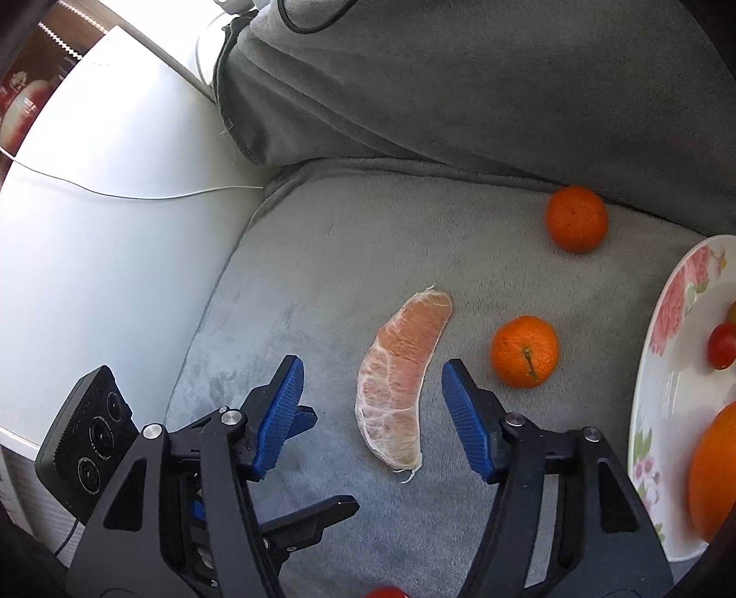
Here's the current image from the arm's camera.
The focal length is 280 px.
If I'm looking through this camera, how far away is the surface at x=407, y=232?
Options: 0.218 m | 0.379 m | 0.126 m | 0.657 m
0.218 m
What is the distance between the camera and the surface at x=581, y=434?
Options: 0.101 m | 0.036 m | 0.060 m
0.060 m
Give me the range from the camera to the surface at x=431, y=416.
Options: 0.096 m | 0.243 m | 0.153 m
0.153 m
